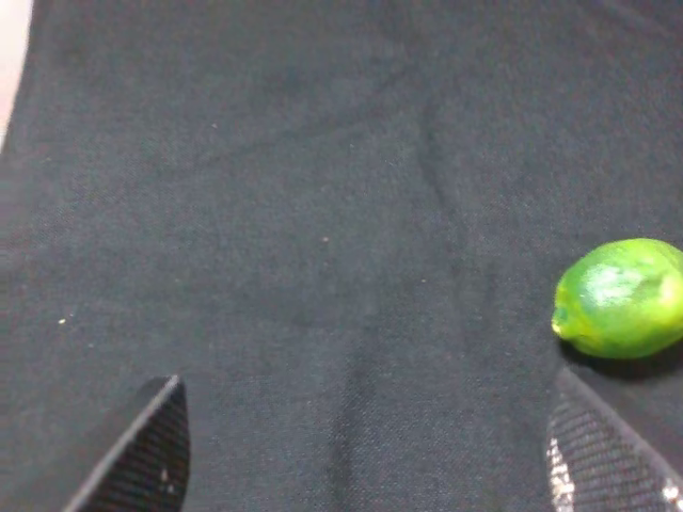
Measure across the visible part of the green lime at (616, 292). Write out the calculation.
Real size ≈ 6.4 cm
Edge pixels: (616, 241), (616, 358)
Apparent size = 358 − 241 = 117 px
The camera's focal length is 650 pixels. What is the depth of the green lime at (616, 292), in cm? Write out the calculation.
Distance = focal length × real size ÷ apparent size = 650 × 6.4 ÷ 117 = 35.6 cm
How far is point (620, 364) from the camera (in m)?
0.378
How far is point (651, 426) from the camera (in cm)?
9.0
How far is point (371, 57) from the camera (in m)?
0.519
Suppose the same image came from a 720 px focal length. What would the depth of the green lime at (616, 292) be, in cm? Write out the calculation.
Distance = focal length × real size ÷ apparent size = 720 × 6.4 ÷ 117 = 39.4 cm
